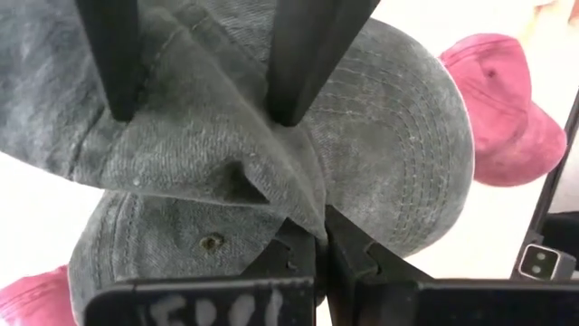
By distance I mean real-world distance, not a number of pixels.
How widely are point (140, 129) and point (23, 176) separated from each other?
0.397 m

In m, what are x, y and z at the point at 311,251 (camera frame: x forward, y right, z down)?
(0.070, 0.005, 0.020)

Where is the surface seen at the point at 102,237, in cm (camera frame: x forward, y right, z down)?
(10.8, -7.0, 2.7)

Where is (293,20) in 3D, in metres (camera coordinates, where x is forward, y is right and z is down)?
(0.084, 0.000, -0.042)

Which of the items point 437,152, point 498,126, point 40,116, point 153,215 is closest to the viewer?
point 40,116

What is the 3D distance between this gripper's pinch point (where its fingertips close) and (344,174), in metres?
0.022

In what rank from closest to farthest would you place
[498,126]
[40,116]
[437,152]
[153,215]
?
[40,116]
[153,215]
[437,152]
[498,126]

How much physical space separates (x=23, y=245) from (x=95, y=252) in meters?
0.362

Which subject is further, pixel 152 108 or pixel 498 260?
pixel 498 260

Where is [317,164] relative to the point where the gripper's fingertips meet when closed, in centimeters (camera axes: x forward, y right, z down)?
(0.2, 0.0, -2.0)

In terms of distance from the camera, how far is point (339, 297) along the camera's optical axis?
0.076 meters

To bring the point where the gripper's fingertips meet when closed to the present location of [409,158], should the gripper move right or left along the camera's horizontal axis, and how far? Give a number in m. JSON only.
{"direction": "right", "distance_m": 0.043}

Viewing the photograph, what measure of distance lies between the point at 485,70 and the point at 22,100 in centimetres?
46.4

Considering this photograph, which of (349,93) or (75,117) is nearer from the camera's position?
(75,117)

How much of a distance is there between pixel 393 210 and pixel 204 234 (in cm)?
8.5

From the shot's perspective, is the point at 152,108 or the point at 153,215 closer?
the point at 152,108

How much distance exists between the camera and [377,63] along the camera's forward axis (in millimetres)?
118

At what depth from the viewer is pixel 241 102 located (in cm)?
8.8

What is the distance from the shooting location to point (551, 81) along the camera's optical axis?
426mm

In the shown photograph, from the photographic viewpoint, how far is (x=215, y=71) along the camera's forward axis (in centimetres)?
8.7

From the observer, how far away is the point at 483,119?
36.4 centimetres

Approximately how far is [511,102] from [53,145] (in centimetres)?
45.2

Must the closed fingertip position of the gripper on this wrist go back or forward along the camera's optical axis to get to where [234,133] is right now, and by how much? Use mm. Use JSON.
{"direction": "back", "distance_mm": 27}

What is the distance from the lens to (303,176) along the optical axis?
0.313 ft

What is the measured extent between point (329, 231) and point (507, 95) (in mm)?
406

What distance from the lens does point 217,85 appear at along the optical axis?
8.6 cm

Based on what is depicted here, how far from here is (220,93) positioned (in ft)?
0.279
